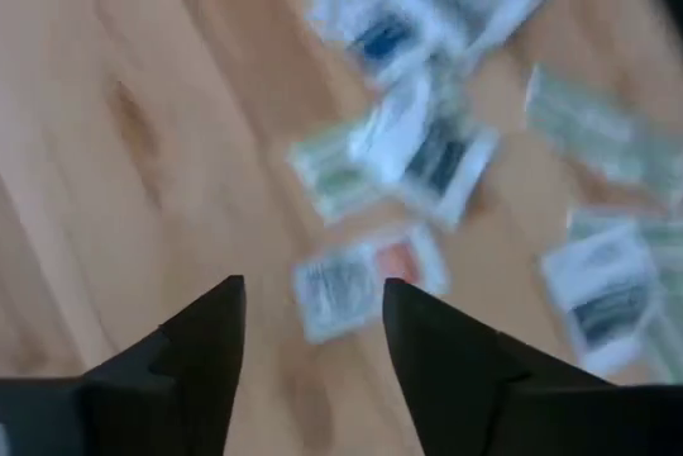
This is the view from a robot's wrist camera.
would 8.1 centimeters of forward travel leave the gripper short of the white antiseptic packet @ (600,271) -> nope
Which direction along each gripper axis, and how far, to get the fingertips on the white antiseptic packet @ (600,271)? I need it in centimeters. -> 12.4 centimeters to the right, 2.0 centimeters down and 6.1 centimeters forward
